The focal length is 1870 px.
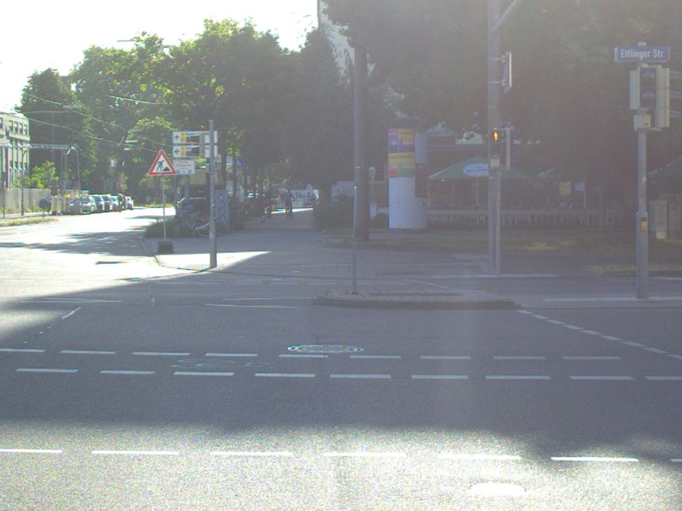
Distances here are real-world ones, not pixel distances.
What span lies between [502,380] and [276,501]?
22.2 feet

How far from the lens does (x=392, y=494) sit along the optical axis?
32.7 ft

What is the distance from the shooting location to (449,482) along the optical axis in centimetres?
1054

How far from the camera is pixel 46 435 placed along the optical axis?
40.6 feet

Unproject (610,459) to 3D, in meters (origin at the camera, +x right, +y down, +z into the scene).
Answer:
(1.67, 1.25, 11.60)

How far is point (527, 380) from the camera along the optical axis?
1636 cm

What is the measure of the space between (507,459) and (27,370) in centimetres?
620

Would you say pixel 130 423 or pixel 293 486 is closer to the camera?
pixel 293 486

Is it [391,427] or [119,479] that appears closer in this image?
[119,479]

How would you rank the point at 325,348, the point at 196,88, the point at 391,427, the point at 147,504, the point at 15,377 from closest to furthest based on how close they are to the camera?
1. the point at 147,504
2. the point at 391,427
3. the point at 15,377
4. the point at 325,348
5. the point at 196,88

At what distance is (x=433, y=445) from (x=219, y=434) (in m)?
1.44

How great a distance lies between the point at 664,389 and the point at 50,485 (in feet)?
22.9

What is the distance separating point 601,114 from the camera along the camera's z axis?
47.5 meters

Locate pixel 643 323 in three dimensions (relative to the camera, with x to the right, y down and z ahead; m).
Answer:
(3.57, 0.80, 22.08)

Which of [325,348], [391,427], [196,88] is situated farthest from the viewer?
[196,88]

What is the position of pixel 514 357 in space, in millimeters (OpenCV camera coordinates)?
(1702, 997, 18423)

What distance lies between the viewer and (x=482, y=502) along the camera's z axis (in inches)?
389

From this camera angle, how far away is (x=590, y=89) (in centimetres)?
4479

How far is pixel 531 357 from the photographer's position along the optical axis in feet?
60.3

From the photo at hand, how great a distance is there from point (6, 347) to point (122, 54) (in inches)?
2402

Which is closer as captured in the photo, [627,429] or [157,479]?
[157,479]

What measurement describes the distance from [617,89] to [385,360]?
87.0 feet

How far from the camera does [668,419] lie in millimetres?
13696
